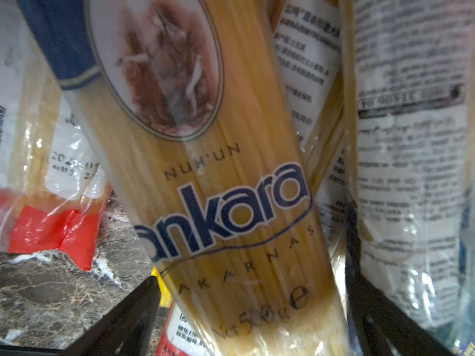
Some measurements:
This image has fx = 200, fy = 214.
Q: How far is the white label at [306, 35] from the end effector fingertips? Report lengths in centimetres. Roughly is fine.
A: 11 cm
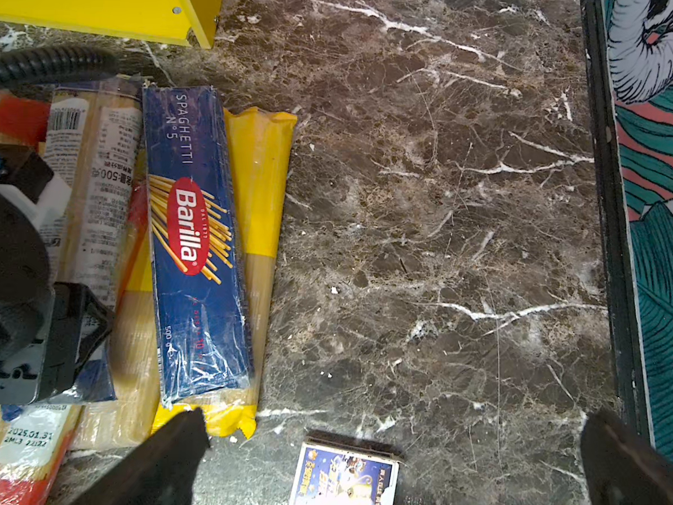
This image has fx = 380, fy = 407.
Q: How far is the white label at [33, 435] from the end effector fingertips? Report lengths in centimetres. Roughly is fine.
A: 37 cm
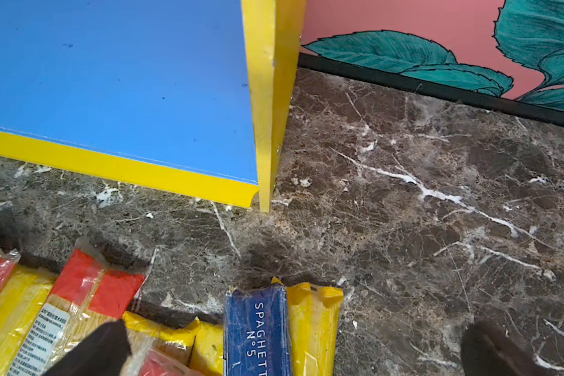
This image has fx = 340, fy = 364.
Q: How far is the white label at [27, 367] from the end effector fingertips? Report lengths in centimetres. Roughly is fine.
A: 40 cm
